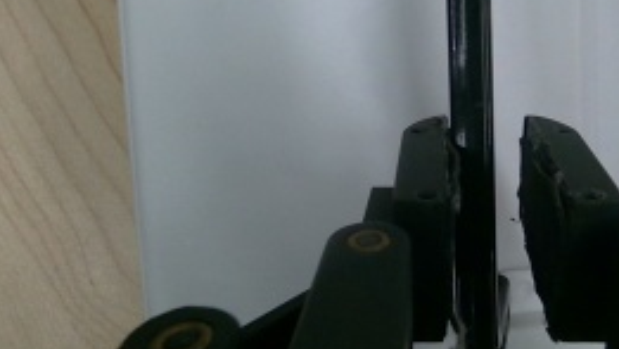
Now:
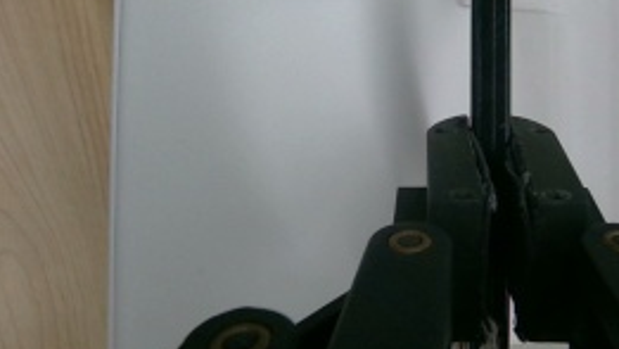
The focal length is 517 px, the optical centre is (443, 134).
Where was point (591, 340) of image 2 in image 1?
on the gripper
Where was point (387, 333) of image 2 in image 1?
on the gripper
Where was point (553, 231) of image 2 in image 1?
on the gripper
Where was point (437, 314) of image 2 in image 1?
on the gripper
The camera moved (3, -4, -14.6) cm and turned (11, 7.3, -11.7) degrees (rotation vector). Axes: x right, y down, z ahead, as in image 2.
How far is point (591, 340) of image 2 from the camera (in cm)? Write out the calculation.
Match in image 1: it moves with the camera, so can't triangulate
Estimated depth ≈ 7.4 cm
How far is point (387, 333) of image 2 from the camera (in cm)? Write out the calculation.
Match in image 1: it moves with the camera, so can't triangulate
Estimated depth ≈ 5.8 cm
